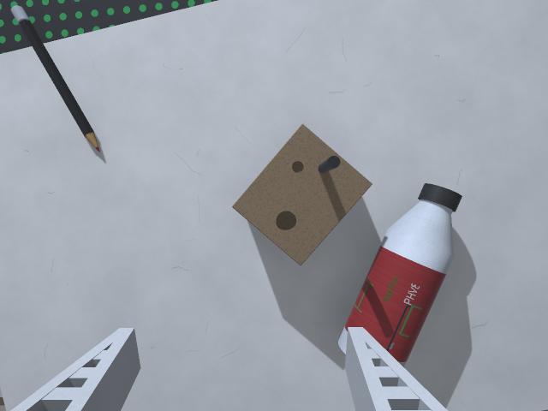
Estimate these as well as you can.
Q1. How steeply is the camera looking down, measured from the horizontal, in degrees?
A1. about 87°

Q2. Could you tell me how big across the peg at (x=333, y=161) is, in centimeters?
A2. about 0.7 centimeters

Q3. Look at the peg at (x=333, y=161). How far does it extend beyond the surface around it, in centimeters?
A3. about 5.9 centimeters

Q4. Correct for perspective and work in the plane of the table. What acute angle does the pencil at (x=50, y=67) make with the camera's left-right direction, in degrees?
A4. about 60°

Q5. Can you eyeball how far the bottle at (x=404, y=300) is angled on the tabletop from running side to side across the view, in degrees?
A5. about 67°

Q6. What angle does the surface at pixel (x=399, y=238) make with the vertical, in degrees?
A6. about 35°

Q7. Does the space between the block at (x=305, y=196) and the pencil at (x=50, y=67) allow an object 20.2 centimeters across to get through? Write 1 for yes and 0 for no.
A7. 0

